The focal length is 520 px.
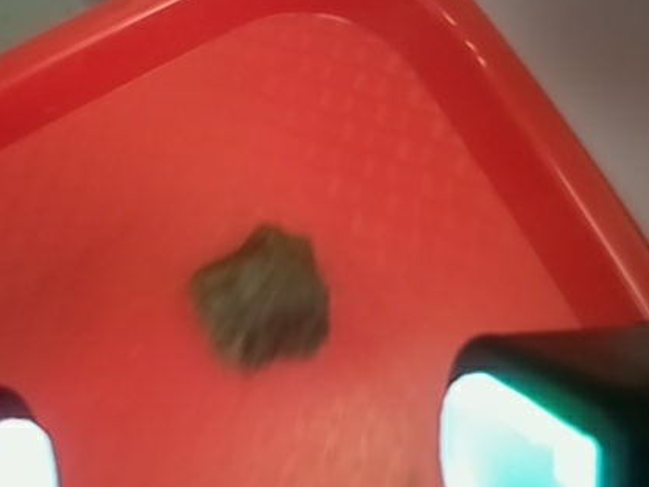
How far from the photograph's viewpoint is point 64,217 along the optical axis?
0.439 feet

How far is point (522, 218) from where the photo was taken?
0.153 meters

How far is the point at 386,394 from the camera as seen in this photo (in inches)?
5.56

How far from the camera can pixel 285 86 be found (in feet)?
0.493

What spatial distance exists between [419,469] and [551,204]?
0.264 ft

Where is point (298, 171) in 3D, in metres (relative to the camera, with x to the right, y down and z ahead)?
(-0.007, -0.020, 0.147)

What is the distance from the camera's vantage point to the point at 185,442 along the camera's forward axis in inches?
5.15

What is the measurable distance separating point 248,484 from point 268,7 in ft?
0.445

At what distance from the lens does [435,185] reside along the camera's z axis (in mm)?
152

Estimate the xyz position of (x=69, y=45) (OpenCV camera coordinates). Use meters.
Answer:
(-0.070, -0.055, 0.130)

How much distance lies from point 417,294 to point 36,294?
0.104 meters

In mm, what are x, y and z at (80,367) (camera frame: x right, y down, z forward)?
(-64, 33, 129)

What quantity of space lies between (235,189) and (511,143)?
0.260 ft

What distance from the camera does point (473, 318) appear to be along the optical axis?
5.85 inches

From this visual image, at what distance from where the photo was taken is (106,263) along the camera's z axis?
0.440 feet

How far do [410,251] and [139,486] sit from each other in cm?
9.5

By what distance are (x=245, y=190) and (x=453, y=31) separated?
0.252 ft

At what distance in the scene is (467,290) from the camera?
5.89 inches
